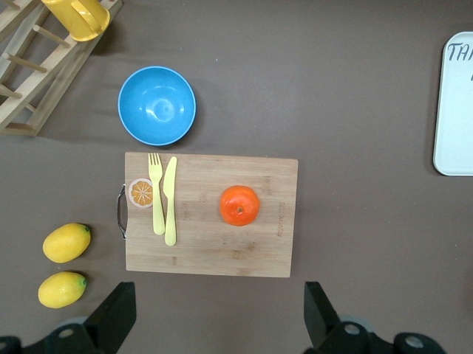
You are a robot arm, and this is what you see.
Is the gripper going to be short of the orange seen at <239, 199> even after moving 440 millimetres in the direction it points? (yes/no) no
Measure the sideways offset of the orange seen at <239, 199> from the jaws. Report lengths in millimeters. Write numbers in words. right by ten millimetres
